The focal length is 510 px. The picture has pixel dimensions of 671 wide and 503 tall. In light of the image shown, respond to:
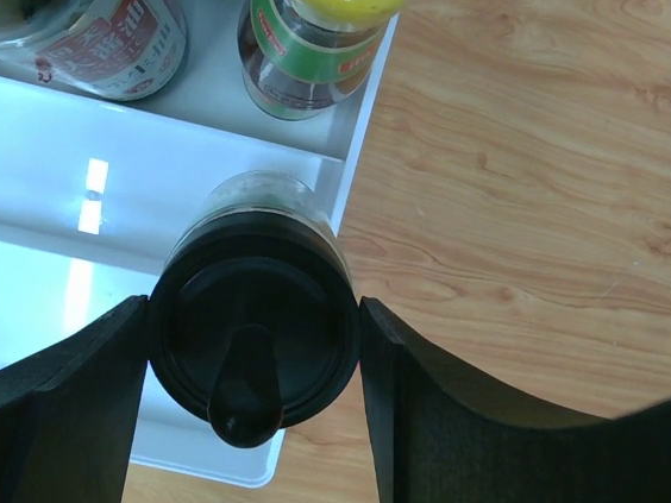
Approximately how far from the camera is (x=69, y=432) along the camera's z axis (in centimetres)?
8.4

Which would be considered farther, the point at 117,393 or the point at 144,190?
the point at 144,190

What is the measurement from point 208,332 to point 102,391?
1.51 inches

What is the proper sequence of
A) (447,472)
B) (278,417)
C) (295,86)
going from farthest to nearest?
(295,86) > (278,417) > (447,472)

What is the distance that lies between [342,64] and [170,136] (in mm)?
162

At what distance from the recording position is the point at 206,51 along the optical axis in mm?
269

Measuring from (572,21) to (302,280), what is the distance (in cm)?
25.9

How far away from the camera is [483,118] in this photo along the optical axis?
306mm

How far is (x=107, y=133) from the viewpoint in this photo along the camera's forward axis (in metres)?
0.27

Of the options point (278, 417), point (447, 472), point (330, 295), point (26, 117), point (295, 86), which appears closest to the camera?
point (447, 472)

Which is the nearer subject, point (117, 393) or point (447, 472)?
point (447, 472)

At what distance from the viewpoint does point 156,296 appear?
13.2 centimetres

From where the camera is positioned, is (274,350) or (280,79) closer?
(274,350)

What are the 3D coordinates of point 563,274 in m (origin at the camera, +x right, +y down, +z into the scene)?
(0.138, 0.014, 0.332)

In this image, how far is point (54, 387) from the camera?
0.259ft

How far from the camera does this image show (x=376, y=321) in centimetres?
12.5

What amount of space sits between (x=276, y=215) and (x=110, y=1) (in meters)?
0.07

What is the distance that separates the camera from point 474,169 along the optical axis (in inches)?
12.23

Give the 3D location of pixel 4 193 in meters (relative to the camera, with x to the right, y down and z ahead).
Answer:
(-0.187, -0.033, 0.267)

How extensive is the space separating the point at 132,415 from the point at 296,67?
0.11m

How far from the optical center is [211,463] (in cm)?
28.6

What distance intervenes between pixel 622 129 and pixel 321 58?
252 mm

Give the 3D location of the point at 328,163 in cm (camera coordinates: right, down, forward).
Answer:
(-0.4, -4.9, 28.6)
